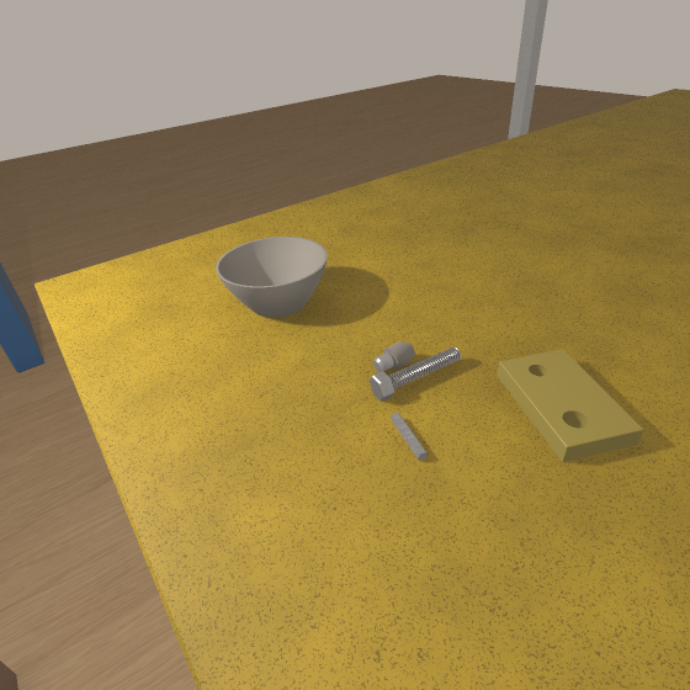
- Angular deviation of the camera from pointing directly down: 54 degrees
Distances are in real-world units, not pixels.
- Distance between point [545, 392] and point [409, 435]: 102 mm
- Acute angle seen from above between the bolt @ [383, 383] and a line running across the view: 30 degrees
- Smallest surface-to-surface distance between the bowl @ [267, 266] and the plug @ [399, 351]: 97 mm
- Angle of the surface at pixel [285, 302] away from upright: 29 degrees
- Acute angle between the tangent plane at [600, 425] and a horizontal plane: 0 degrees
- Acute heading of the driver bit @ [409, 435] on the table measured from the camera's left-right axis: 68 degrees
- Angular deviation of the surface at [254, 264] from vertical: 28 degrees
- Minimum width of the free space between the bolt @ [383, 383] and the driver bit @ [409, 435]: 16 mm
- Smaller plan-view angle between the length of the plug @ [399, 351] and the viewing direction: 58 degrees
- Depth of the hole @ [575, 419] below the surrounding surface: 8 mm
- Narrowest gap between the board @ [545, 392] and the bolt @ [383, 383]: 29 mm
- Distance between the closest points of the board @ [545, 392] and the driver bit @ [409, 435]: 80 mm
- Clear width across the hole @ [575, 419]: 16 mm
